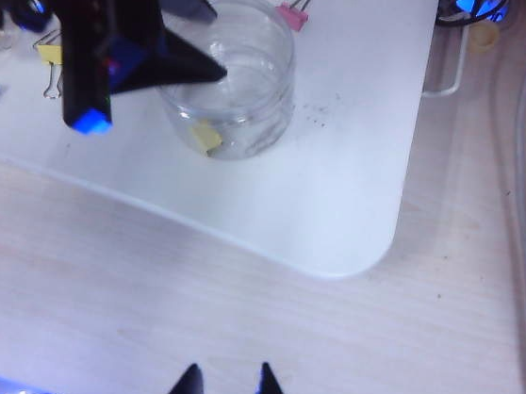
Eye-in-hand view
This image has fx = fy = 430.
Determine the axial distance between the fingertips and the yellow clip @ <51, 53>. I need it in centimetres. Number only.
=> 29.7
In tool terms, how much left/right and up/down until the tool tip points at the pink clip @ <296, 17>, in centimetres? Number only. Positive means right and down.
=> [+2.2, -2.6]
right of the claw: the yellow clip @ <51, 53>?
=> Nope
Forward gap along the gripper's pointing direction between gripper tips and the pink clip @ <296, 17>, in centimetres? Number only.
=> 32.4
